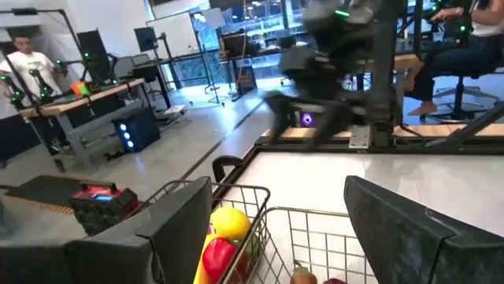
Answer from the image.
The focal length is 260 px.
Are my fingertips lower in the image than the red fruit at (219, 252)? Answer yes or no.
No.

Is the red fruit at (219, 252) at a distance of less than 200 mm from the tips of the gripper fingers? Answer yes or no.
No.

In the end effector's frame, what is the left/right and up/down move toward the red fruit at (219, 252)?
63 mm left, then 219 mm down.

